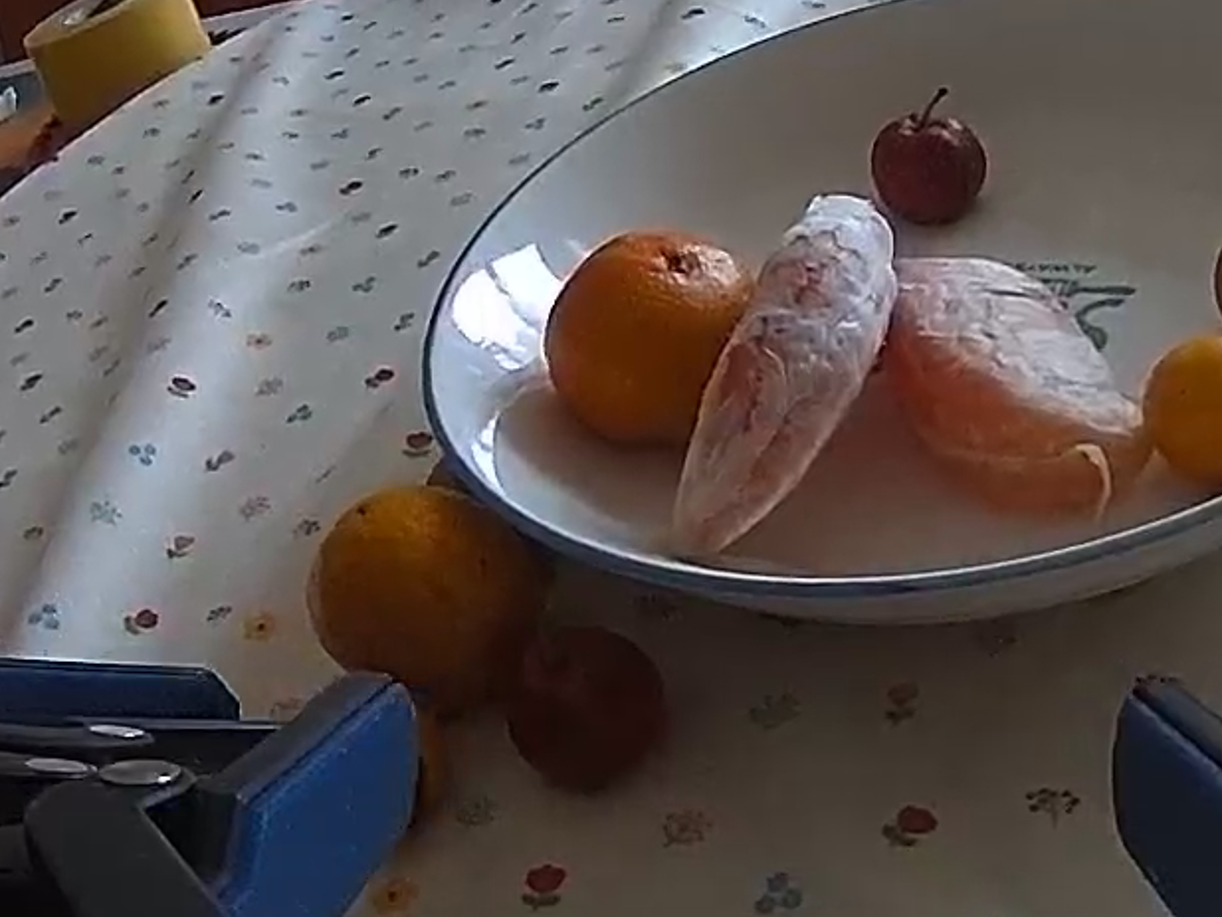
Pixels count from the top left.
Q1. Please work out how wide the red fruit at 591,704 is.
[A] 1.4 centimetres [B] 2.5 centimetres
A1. [B]

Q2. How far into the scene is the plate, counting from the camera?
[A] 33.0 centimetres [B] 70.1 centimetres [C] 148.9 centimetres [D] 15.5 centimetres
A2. [A]

